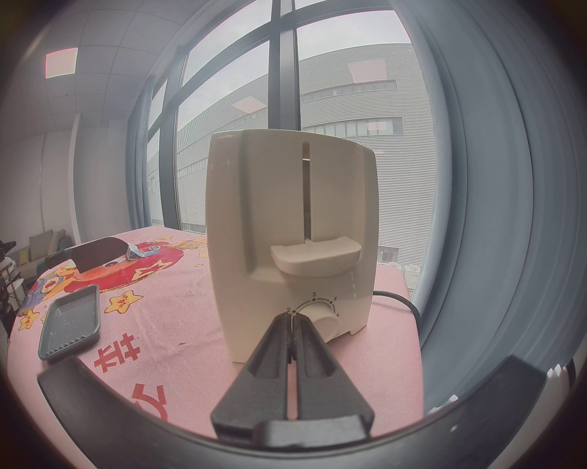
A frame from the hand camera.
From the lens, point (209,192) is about 0.074 m away.
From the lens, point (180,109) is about 1.167 m away.
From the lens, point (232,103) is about 0.824 m away.
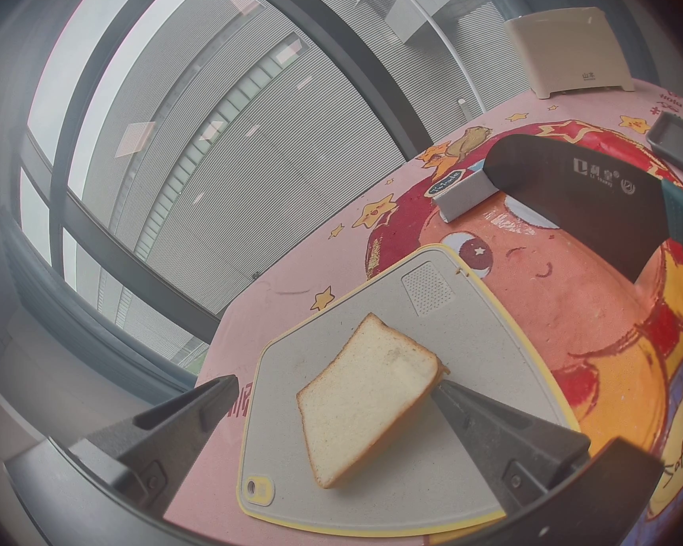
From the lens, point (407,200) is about 0.278 m away.
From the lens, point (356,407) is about 0.114 m away.
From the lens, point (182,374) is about 1.226 m away.
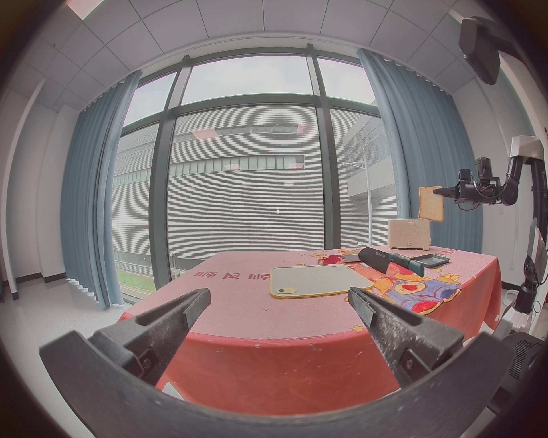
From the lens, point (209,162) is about 1.170 m away.
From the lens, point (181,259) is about 1.177 m away.
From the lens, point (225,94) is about 1.159 m away.
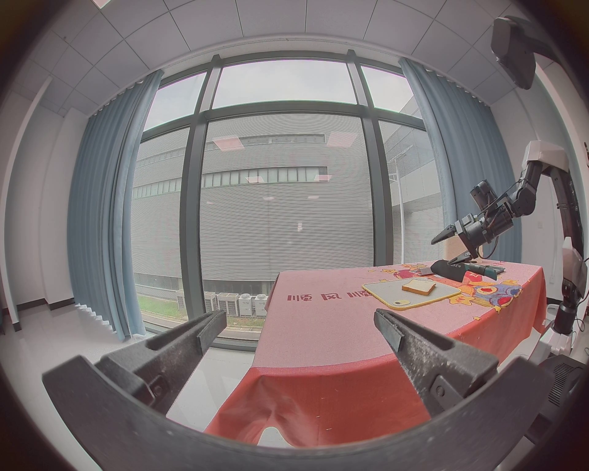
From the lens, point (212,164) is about 1.169 m away.
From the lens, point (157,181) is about 1.114 m away.
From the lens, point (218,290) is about 1.170 m away.
